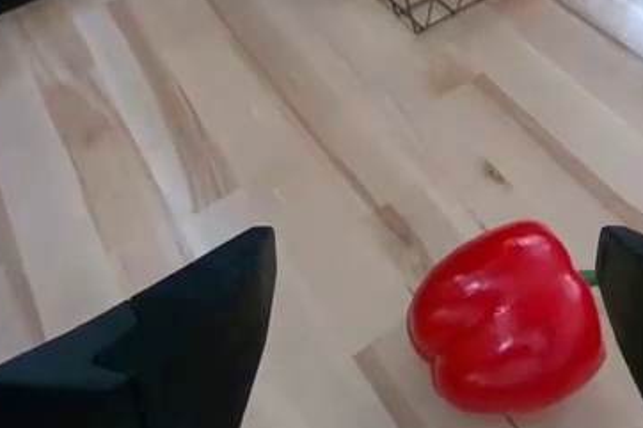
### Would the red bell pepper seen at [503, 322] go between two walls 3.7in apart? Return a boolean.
true

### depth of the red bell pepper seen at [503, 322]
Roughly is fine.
9in

